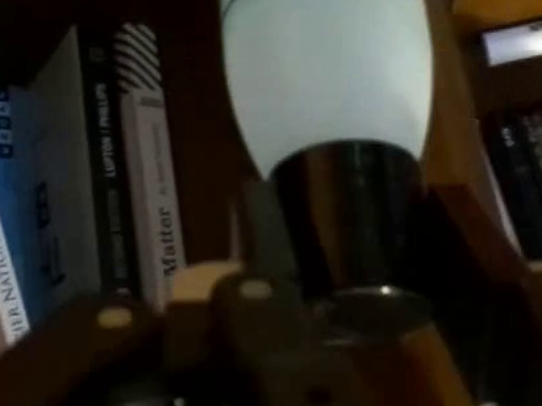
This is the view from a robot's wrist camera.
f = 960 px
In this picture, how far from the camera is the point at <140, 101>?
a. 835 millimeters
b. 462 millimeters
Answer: b.
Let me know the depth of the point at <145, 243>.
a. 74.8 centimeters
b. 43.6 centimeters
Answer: b.
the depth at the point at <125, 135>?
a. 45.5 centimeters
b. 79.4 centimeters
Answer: a.
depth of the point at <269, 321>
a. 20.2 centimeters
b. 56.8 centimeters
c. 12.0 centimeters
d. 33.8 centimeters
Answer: c.
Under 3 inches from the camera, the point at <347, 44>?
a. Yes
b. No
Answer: b.
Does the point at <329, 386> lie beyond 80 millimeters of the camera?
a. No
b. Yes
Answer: b.
